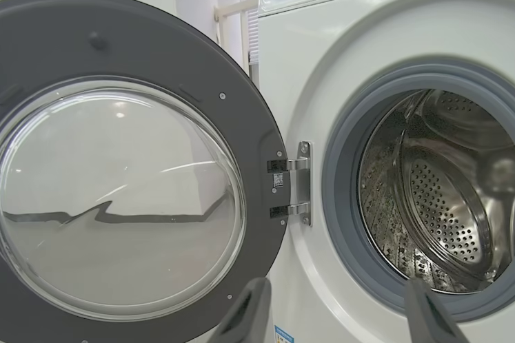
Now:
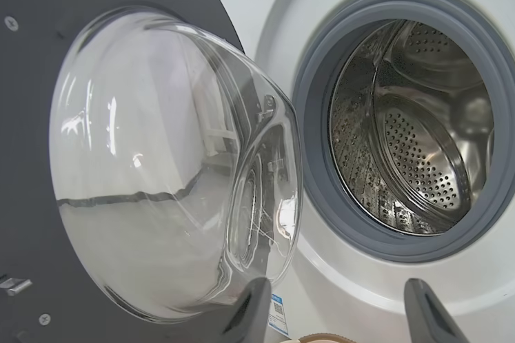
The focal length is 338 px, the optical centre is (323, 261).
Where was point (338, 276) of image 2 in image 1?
[355, 324]
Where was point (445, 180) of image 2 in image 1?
[467, 233]
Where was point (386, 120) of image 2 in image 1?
[412, 170]
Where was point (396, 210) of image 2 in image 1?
[415, 258]
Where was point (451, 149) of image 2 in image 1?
[475, 203]
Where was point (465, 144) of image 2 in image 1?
[489, 200]
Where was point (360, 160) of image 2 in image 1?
[384, 207]
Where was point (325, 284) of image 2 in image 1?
[340, 331]
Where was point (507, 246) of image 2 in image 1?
out of view
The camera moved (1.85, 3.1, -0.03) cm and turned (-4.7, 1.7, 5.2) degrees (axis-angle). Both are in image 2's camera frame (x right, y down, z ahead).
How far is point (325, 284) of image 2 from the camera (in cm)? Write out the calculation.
In image 1: (340, 331)
Lens distortion: small
With the camera's turn undone = (340, 331) rotated by (4.7, -1.7, -5.2) degrees = (335, 301)
Disparity in y = 301 − 284 = 17 px
Pixels from centre = 301 − 261 = 40 px
Depth = (focal length × move down − pixels from centre × move ahead) ÷ disparity = (338 × 3.1 − 40 × (-0.03)) ÷ 17 = (1047.8 − (-1.2)) ÷ 17 = 1049 ÷ 17 = 61.7 cm
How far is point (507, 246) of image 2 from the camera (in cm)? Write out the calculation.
In image 1: out of view, so can't triangulate
Depth ≈ 39.8 cm
